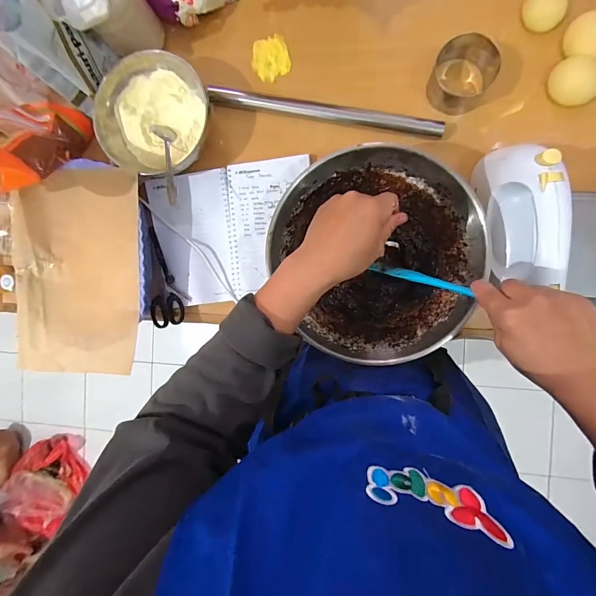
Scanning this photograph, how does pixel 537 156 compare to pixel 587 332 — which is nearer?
pixel 587 332

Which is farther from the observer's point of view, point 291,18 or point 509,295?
point 291,18

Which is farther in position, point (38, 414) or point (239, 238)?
point (38, 414)

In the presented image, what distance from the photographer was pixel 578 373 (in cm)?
25.7

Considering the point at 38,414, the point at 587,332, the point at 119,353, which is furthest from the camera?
the point at 38,414

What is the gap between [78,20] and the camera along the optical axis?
16.63 inches

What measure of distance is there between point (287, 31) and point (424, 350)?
0.51m

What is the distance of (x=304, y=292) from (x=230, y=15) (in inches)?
19.69

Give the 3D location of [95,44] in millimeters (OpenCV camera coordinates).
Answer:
(-301, -380, 485)

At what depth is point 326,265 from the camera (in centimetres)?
28.1

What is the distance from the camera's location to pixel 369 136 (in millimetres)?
505

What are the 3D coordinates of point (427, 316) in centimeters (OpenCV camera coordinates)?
(17.6, 2.4, 44.3)

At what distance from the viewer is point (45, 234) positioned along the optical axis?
0.49m

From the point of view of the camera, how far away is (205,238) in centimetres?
52.7

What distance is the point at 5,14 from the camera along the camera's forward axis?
40.3 centimetres

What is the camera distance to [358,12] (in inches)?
18.96

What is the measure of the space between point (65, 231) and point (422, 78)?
588mm

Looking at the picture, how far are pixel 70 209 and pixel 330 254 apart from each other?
43.0 centimetres

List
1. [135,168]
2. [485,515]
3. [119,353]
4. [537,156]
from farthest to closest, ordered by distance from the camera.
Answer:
[135,168]
[119,353]
[537,156]
[485,515]

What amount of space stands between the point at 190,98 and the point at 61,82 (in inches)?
6.66

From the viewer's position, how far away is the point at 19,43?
1.274ft

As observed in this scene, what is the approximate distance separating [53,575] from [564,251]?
1.600 ft

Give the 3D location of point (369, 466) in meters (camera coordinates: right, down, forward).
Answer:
(0.044, 0.102, 0.202)
